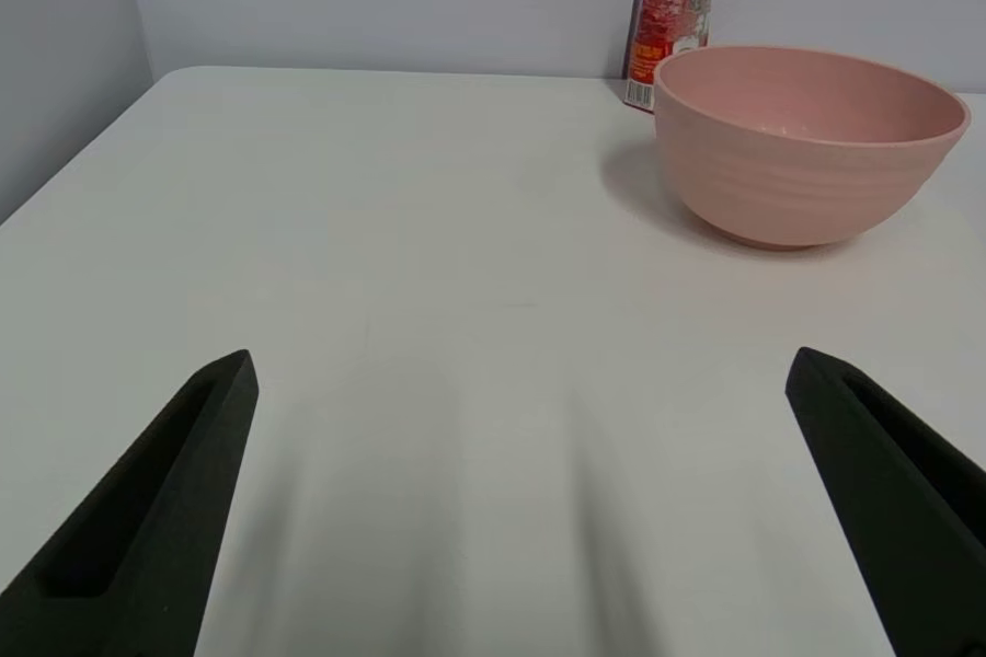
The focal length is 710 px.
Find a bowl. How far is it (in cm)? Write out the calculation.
Location: (802, 149)
Endpoints: (658, 141), (943, 157)
Apparent span = √((943 - 658)² + (157 - 141)²) = 285 px
True span ≈ 12.7 cm
Depth = focal length · true span / apparent span = 710 · 12.7 / 285 = 31.6 cm
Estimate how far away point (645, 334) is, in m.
0.312
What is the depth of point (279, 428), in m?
0.261
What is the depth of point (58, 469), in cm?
24.3
